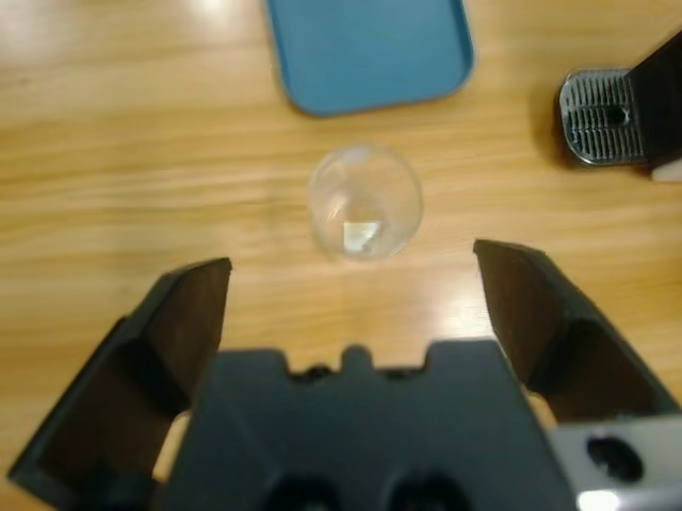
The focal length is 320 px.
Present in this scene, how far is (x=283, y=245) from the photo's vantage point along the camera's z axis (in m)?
0.272

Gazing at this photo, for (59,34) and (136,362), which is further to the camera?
(59,34)

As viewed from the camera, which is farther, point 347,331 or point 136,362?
point 347,331

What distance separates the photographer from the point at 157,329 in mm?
77

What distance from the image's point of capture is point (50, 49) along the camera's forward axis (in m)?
0.269

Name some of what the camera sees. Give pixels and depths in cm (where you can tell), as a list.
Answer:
- glass (366, 201)
- blue tray (368, 48): 28.0 cm

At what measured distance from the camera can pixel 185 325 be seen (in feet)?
0.295

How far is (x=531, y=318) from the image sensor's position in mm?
85

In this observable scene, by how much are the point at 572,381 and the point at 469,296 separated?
8.25 inches

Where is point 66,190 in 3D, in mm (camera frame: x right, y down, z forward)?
(-240, -73, 265)

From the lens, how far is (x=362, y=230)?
0.906ft

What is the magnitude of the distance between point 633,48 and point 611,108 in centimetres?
9.9

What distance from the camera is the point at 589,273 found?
286 millimetres

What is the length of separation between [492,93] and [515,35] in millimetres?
61

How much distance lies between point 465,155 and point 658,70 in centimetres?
16.4

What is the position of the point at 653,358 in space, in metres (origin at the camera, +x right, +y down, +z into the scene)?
(0.282, 0.076, 0.285)

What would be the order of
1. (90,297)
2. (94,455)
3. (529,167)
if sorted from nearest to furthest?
1. (94,455)
2. (90,297)
3. (529,167)

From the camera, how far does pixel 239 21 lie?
277 millimetres
